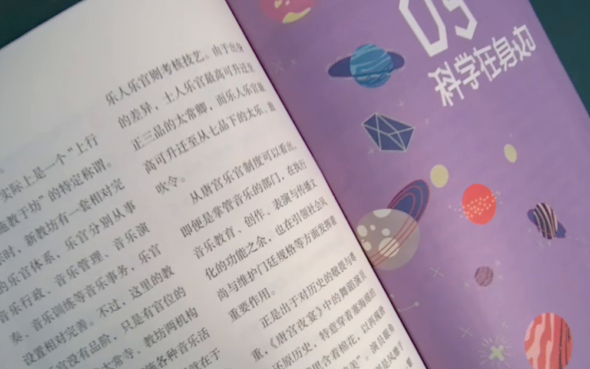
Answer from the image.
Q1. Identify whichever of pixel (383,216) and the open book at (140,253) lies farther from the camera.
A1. pixel (383,216)

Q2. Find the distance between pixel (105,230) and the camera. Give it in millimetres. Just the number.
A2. 133

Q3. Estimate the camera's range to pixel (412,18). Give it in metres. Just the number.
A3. 0.176

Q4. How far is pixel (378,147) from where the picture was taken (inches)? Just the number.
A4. 6.5

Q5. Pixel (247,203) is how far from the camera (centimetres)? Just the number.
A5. 14.7

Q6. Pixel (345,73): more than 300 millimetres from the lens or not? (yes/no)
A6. no

